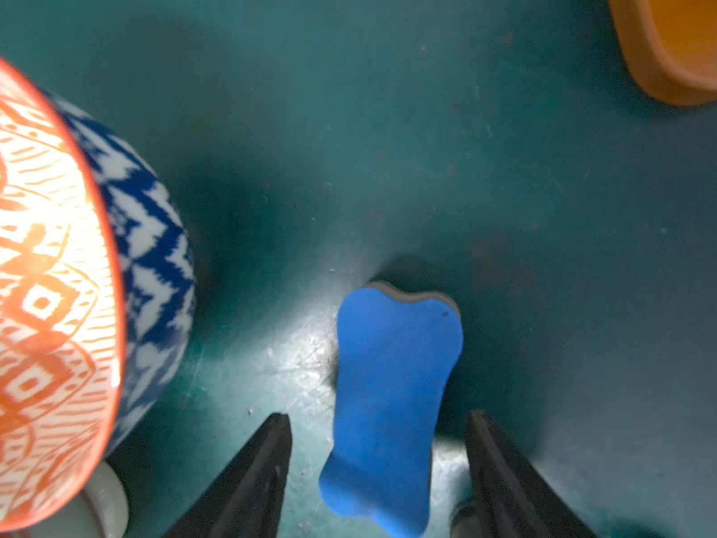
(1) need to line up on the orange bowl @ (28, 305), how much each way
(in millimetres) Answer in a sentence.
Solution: Lining up the fingers on the orange bowl @ (28, 305) means moving them 135 mm to the left and 23 mm up.
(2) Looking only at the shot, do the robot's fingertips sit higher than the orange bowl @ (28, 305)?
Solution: No.
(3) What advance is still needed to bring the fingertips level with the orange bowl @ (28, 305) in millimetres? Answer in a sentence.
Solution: The axial distance from the jaws to the orange bowl @ (28, 305) is 33 mm.
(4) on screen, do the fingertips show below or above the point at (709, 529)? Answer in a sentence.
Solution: In the photo, the fingertips are above the point at (709, 529).
